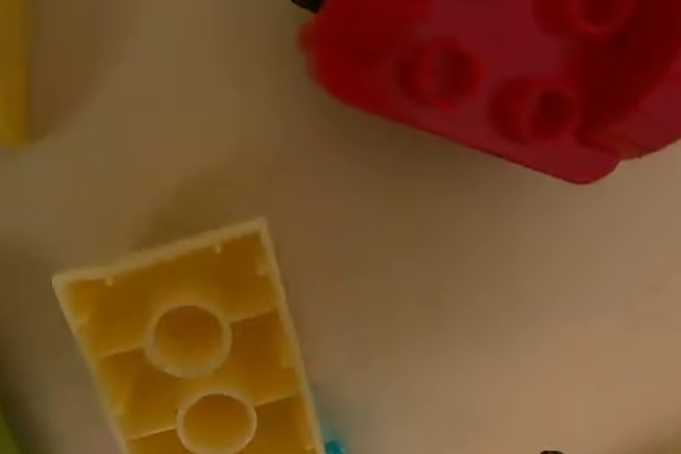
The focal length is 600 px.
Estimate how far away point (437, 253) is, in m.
0.116
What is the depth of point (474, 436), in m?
0.132
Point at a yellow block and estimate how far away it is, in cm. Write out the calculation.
Position in the image: (184, 333)
Opposite edges: (104, 401), (297, 348)
Apparent size = √((297 - 104)² + (401 - 348)²) = 200 px
True size ≈ 3.2 cm
Depth = focal length × true size / apparent size = 600 × 3.2 / 200 = 9.6 cm
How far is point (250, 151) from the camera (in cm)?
10.7
